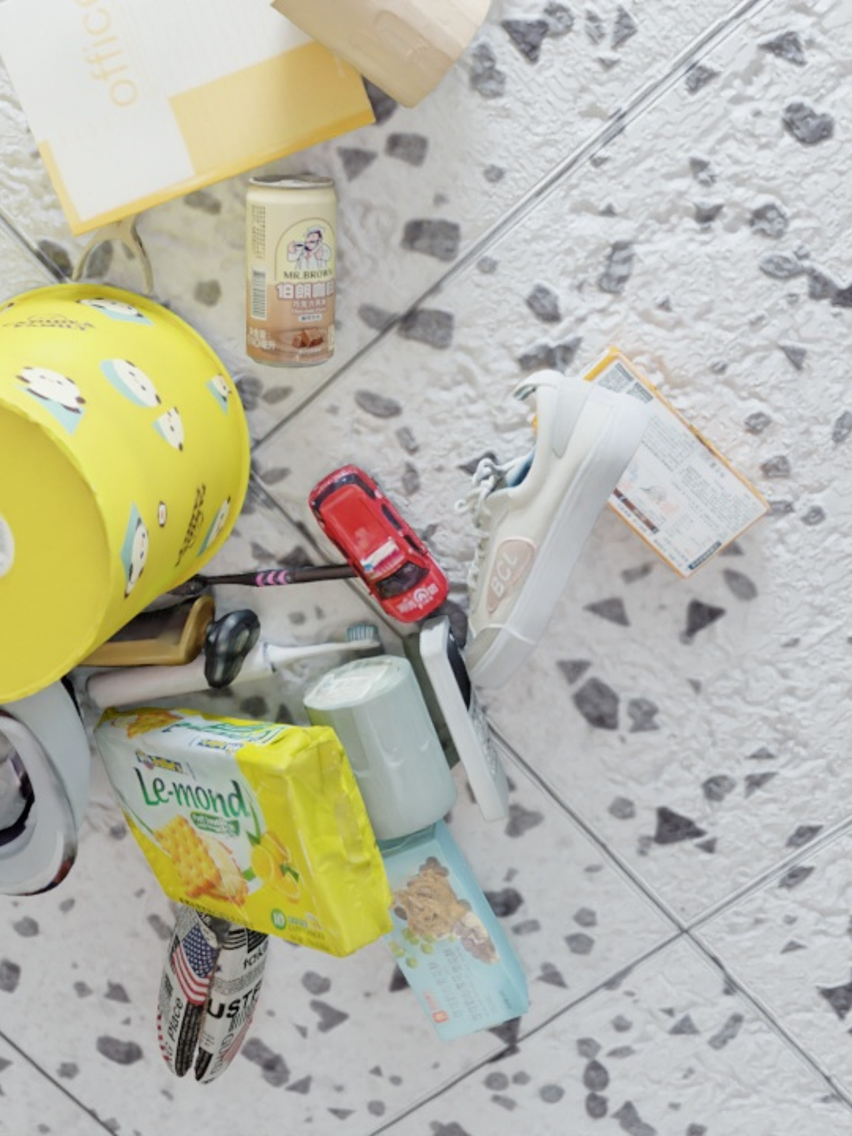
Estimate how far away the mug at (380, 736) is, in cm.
101.8
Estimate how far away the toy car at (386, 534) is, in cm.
99.8
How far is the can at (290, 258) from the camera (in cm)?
93.2
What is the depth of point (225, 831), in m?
0.990
